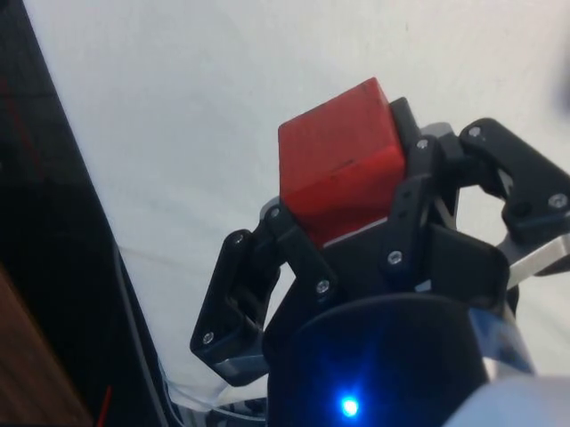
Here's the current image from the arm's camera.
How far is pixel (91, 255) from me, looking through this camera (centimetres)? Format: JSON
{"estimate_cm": 159.3}
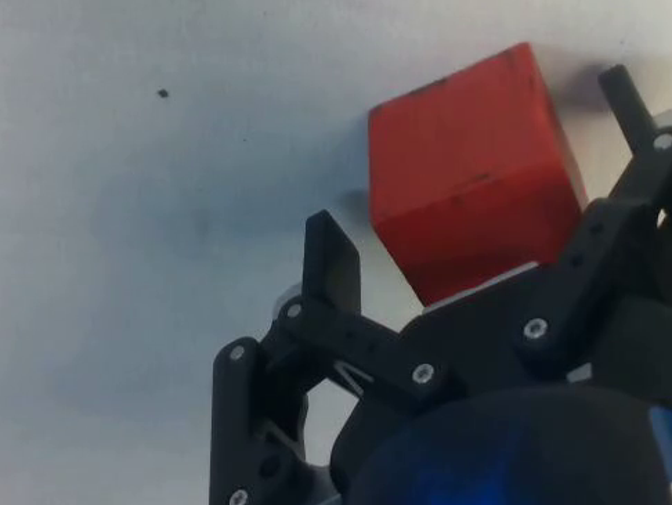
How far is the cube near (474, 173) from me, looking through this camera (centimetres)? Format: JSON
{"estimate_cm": 20.3}
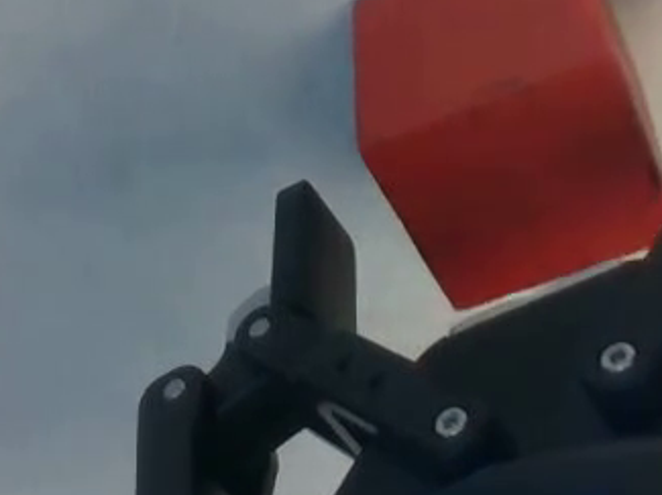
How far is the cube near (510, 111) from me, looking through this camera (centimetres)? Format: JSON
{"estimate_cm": 21.8}
